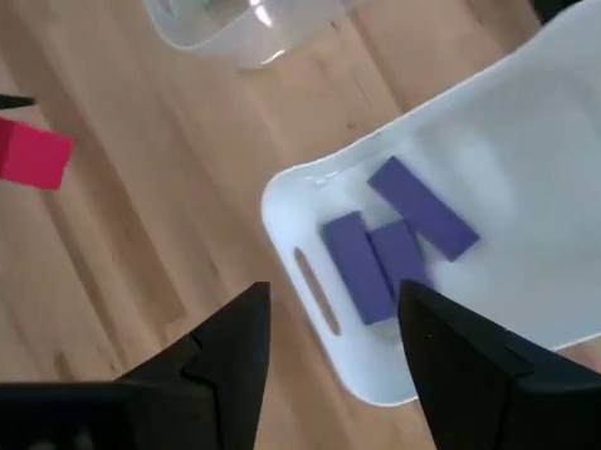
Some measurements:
If the gripper drifted off the purple block at (431, 218) and ended up over the red block at (20, 152), which way did it drift, left or right?
Answer:
left
If the photo were rotated 360 degrees, which side would the red block at (20, 152) end up on, left or right?
Answer:
left
After mirroring the image top-to-bottom, is the purple bar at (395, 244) on the right or left side?
Answer:
right
If you pan a magnifier upward starting at the photo's bottom edge, which of the purple bar or the red block at (20, 152) does it pass over first?
Answer:
the purple bar
Would the purple bar appear on the left or right if this photo were shown unmirrored?
Answer:
right
